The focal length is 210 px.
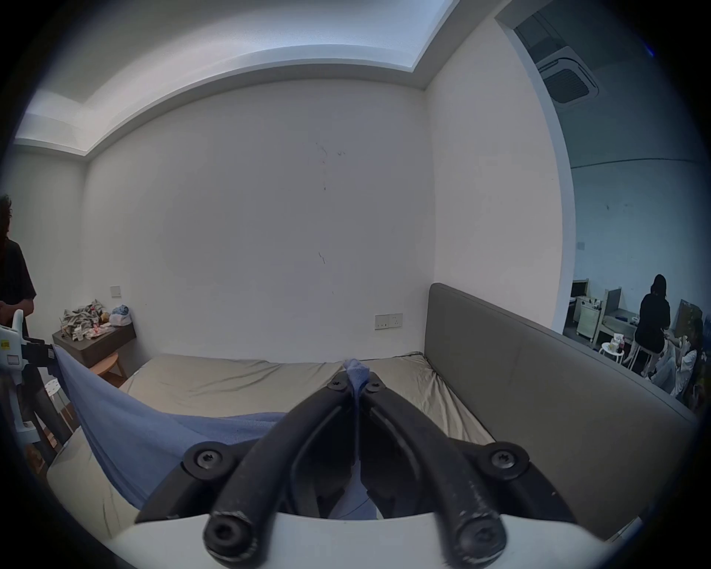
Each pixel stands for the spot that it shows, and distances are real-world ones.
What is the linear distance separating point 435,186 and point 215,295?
4.845 ft

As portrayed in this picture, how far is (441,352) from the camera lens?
1.070 m

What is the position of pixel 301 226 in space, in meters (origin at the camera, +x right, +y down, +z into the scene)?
(-0.292, -0.316, 1.086)

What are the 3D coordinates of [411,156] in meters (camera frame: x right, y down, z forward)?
(0.331, -0.758, 1.067)

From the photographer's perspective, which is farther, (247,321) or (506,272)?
(247,321)

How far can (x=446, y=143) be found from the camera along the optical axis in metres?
0.916

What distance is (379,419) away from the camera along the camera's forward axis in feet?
0.233

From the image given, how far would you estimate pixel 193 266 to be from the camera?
1.039 meters

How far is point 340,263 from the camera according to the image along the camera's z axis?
3.789ft

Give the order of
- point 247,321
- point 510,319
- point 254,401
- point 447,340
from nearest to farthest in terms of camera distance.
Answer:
point 510,319, point 254,401, point 447,340, point 247,321

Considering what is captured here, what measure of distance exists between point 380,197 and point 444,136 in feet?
1.731

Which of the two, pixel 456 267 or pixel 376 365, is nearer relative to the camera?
pixel 456 267

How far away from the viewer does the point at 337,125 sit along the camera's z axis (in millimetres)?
980

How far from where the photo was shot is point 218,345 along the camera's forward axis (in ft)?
3.806

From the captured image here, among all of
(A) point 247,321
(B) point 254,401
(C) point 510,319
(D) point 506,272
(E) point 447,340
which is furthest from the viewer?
(A) point 247,321

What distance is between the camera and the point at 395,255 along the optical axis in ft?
3.883

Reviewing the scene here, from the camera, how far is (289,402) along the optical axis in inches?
34.79

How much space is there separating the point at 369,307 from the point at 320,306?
11.22 inches

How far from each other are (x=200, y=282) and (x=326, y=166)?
3.342 feet

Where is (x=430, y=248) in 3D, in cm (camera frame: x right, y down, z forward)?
(44.9, -22.1, 120.0)

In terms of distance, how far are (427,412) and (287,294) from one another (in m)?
0.953

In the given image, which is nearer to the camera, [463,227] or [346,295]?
[463,227]

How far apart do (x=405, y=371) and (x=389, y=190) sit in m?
1.048
